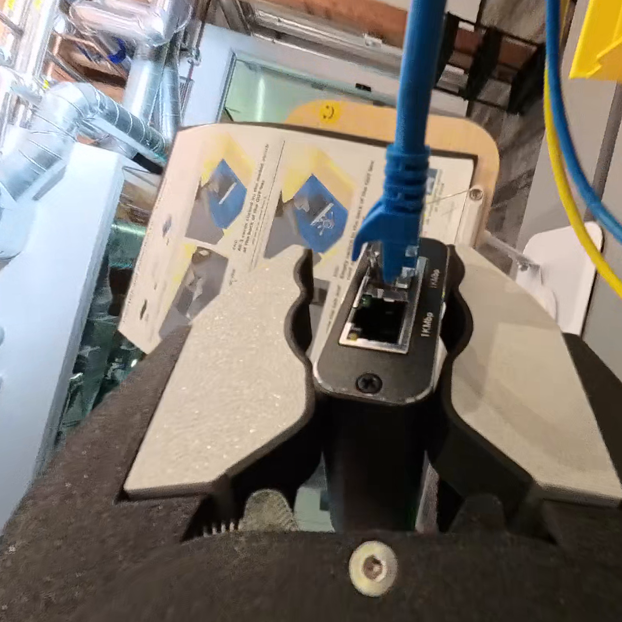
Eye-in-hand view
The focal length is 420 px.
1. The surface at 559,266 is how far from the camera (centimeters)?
42.0 centimeters
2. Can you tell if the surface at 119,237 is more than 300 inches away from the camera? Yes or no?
no
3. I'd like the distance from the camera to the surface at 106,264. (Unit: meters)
3.690 meters
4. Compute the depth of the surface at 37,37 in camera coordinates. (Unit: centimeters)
247.2 centimeters
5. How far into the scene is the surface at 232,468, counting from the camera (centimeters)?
6.9 centimeters
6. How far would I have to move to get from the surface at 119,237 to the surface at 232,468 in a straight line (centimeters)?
424.2 centimeters
